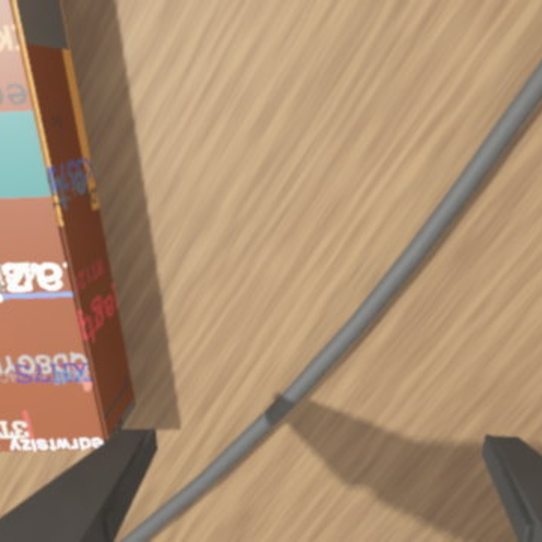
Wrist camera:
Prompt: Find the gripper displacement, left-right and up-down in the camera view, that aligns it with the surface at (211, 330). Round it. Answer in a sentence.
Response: The move is 4 cm to the left and 1 cm up.

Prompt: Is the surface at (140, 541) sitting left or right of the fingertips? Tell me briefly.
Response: Hmm, left.

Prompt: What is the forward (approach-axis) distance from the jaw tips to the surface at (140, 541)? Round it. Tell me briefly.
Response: Estimated 4 cm.

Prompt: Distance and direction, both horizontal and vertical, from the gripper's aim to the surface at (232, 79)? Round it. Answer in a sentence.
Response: Correction is 3 cm to the left and 9 cm up.

